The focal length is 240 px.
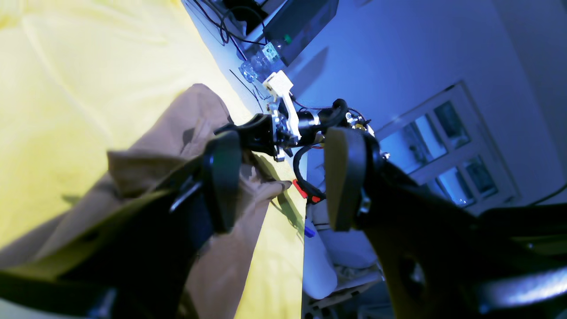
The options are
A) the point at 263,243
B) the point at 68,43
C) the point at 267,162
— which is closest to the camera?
the point at 68,43

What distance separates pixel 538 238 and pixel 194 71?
1.763ft

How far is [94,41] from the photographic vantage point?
24.2 centimetres

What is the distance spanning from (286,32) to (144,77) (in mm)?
835

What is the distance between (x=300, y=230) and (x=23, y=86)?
0.395m

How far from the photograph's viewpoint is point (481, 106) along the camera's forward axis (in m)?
1.978

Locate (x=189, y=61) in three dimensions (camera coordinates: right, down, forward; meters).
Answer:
(-0.176, -0.179, 0.429)

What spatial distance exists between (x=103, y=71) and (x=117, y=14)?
5.16 inches

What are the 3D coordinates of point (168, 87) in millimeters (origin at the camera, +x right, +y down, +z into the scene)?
(-160, -99, 321)

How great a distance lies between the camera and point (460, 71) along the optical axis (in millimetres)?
1909

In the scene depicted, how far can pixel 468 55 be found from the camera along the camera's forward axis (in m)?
1.867

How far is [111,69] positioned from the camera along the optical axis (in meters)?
0.242

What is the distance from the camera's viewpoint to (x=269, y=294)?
0.269 meters

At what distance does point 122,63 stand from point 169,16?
10.22 inches

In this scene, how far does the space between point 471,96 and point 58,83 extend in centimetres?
249.4

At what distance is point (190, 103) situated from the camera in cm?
33.5

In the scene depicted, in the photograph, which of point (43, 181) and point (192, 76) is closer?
point (43, 181)

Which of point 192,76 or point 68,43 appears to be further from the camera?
point 192,76

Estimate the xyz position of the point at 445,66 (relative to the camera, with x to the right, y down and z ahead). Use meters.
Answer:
(1.256, -0.765, 1.905)

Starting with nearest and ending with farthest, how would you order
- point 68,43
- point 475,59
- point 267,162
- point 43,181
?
point 43,181 < point 68,43 < point 267,162 < point 475,59

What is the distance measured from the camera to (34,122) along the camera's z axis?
0.153 metres

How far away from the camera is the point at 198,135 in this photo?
11.91 inches

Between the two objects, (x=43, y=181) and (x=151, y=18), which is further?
(x=151, y=18)
